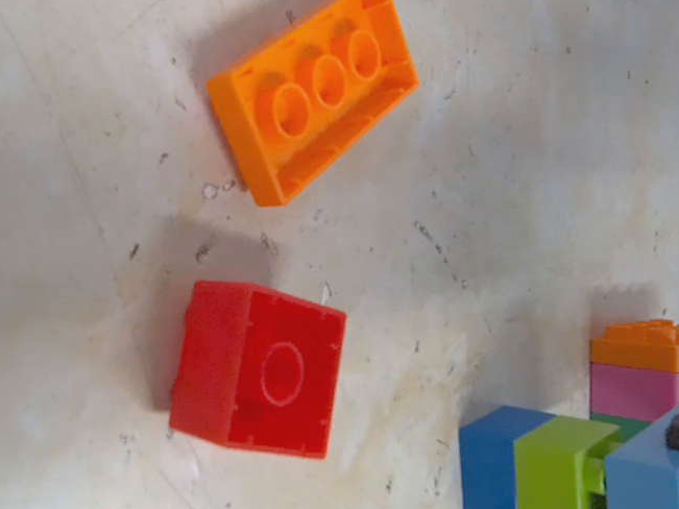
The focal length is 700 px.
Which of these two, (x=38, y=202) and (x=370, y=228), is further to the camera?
(x=370, y=228)

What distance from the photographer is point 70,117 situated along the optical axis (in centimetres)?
13.4

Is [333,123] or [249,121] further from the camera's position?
[333,123]

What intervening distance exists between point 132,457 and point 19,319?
40mm

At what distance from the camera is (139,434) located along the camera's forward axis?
5.87 inches

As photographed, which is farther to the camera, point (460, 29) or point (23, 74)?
point (460, 29)

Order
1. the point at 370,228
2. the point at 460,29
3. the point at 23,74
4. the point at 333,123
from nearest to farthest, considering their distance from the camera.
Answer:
the point at 23,74 → the point at 333,123 → the point at 370,228 → the point at 460,29

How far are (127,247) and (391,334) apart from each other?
0.096 metres

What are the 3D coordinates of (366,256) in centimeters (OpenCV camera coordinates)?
(0.6, 0.0, 20.8)

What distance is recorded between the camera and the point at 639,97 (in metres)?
0.357

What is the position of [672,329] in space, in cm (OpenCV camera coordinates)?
(12.6, 2.7, 31.7)

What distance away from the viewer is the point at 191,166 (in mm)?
158

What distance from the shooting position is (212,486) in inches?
6.51

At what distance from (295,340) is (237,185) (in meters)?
0.039

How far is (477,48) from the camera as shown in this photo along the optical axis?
251 millimetres

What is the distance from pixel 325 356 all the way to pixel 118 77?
7.4 centimetres

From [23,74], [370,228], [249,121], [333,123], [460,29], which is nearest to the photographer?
[23,74]

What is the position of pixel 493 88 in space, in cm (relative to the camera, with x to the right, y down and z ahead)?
(5.0, -5.5, 26.0)

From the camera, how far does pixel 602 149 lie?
328 mm

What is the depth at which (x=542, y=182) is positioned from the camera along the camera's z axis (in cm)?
28.8

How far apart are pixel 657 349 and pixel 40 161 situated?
25.4cm

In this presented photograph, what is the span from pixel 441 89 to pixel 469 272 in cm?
5.7

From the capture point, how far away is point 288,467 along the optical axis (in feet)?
0.608
